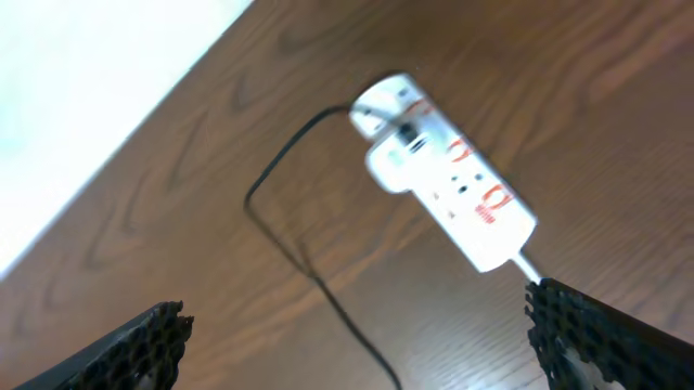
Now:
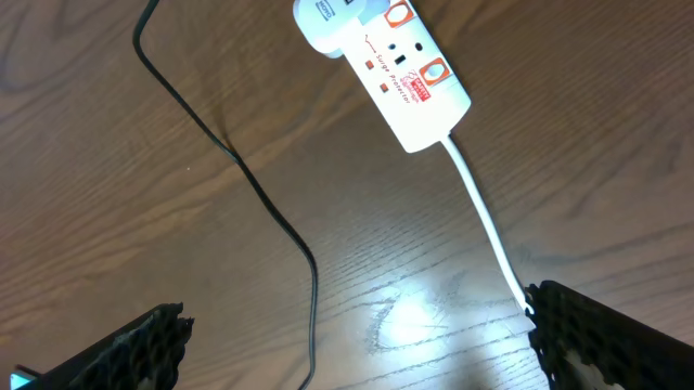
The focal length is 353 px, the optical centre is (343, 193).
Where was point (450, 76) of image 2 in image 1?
[511, 199]
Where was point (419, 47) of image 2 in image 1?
[478, 177]
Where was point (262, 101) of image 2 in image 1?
[339, 230]
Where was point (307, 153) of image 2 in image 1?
[383, 274]
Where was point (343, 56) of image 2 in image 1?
[410, 191]
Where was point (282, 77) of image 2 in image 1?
[355, 208]
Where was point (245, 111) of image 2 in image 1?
[324, 239]
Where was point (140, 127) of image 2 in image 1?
[232, 258]
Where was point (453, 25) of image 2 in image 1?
[506, 154]
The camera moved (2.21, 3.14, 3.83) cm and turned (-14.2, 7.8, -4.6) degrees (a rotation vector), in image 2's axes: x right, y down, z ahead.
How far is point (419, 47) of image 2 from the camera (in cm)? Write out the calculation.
Same point in image 1: (478, 177)
Lens distortion: small
Corrected for the turn = (478, 177) rotated by (14.2, -7.8, 4.6) degrees = (434, 98)
Parallax in y = 98 - 47 = 51 px
Pixels from centre = 98 - 193 = -95 px
Depth = (focal length · move down - pixels from centre · move ahead) / parallax = (353 · 3.14 - (-95) · 3.83) / 51 = (1108.42 - (-363.85)) / 51 = 1472.27 / 51 = 28.9 cm
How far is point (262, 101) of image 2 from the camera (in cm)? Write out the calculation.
Same point in image 1: (339, 230)
Lens distortion: small
Corrected for the turn = (339, 230) rotated by (14.2, -7.8, 4.6) degrees = (291, 139)
Parallax in y = 139 - 101 = 38 px
Pixels from centre = 139 - 193 = -54 px
Depth = (focal length · move down - pixels from centre · move ahead) / parallax = (353 · 3.14 - (-54) · 3.83) / 38 = (1108.42 - (-206.82)) / 38 = 1315.24 / 38 = 34.6 cm
